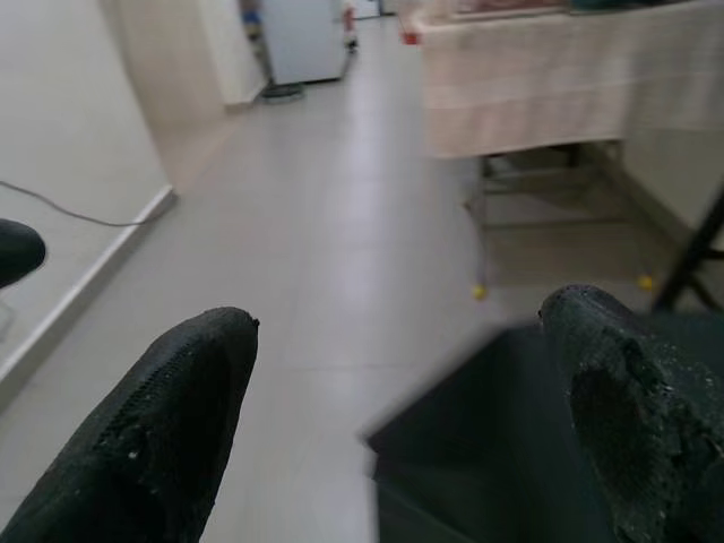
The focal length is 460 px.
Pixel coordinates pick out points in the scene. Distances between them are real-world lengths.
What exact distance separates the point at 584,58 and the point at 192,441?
908mm

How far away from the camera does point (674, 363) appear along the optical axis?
67 mm

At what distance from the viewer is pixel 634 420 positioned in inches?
2.70

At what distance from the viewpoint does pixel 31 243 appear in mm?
188

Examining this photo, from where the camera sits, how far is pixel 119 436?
0.06 m

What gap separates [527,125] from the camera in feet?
2.78

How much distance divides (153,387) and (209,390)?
0.01m

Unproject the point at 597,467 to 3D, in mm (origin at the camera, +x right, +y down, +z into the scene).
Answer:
(39, 34, 77)

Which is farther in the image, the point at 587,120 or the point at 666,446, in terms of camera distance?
the point at 587,120

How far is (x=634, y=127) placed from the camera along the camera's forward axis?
0.84 metres

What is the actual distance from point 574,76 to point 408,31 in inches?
11.79

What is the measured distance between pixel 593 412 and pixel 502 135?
85.8cm

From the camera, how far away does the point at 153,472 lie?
0.06 metres

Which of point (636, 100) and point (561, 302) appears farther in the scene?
point (636, 100)

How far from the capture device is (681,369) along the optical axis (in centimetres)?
6.6

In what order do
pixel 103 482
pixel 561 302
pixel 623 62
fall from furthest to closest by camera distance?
pixel 623 62 → pixel 561 302 → pixel 103 482

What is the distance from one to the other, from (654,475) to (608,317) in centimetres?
2.6

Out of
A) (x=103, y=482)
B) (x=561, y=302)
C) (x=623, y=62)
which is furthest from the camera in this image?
(x=623, y=62)

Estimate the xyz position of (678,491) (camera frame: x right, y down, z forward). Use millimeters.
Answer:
(42, 30, 61)

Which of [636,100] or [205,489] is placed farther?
[636,100]

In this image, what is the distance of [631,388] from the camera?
0.07 meters

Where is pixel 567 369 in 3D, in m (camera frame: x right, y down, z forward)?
(0.039, 0.019, 0.088)

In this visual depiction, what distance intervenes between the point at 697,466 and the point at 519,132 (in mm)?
880
